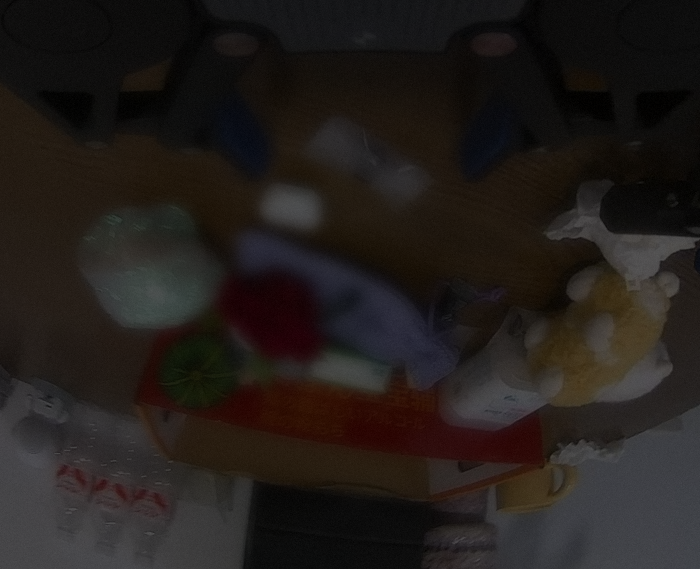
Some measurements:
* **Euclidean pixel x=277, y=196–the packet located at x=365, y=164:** 1.6 inches
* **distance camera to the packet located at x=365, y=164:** 6.8 inches
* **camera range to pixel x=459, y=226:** 8.2 inches
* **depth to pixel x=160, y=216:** 8.1 inches
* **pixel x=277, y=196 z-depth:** 7.3 inches
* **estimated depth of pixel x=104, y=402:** 21.9 inches
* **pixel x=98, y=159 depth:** 7.4 inches
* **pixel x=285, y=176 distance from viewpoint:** 7.6 inches
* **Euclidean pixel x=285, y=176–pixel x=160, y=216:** 2.8 inches
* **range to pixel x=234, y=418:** 11.1 inches
